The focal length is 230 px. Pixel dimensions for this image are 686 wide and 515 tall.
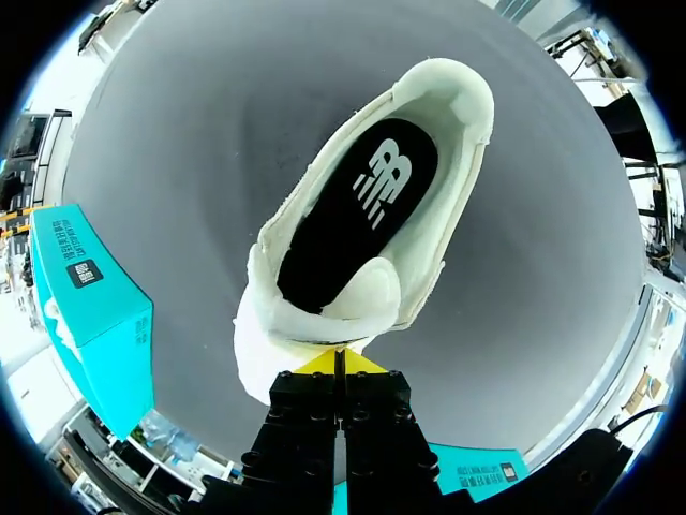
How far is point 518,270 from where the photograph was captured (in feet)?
0.620

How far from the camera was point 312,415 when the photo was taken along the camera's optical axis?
6.2 cm

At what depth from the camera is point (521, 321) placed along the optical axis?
20.0 cm

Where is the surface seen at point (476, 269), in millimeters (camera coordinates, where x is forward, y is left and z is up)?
(192, -131, -7)

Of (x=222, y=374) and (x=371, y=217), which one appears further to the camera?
(x=222, y=374)

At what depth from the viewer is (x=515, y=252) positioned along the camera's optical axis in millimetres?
185

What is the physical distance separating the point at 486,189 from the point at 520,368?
0.245 m

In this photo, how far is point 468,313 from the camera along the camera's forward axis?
201mm

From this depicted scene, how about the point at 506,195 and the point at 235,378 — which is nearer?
the point at 506,195

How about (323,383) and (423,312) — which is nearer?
(323,383)

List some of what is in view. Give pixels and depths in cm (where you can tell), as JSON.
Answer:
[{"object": "black insole", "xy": [353, 216], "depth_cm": 15.1}, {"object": "padded white tongue", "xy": [359, 295]}]

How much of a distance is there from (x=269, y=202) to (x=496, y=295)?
244mm

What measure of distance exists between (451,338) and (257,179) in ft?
0.810

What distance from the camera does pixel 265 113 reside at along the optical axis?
173 mm

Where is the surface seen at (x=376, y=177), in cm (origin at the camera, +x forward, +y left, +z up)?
(14.0, -2.3, 5.6)

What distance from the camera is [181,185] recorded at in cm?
19.1

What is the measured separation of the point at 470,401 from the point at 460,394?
30 mm

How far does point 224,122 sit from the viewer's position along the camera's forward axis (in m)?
0.175
